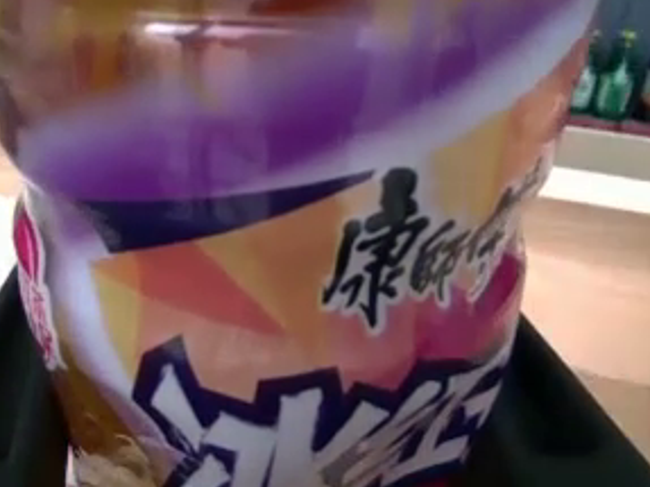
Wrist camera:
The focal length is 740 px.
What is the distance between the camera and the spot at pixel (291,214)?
0.064 m
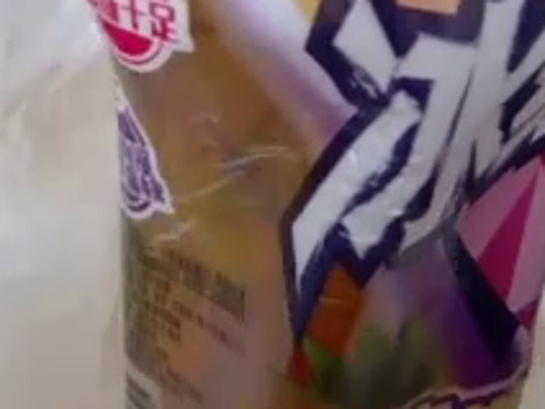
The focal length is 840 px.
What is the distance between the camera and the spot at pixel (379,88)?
0.073 m
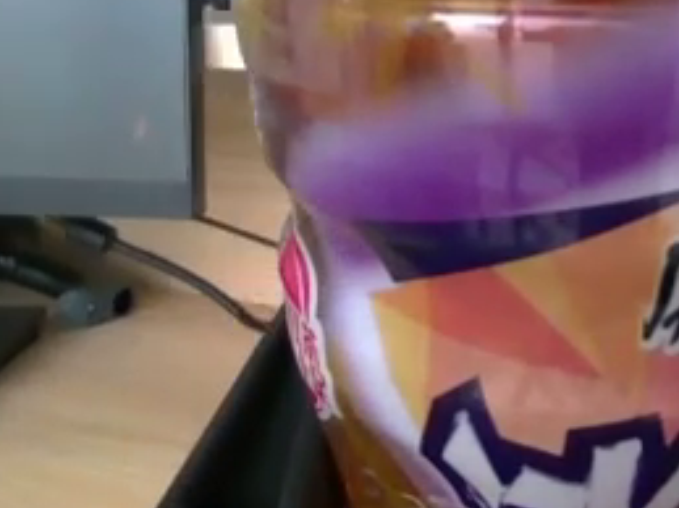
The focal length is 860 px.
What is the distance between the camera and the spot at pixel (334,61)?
0.067 m
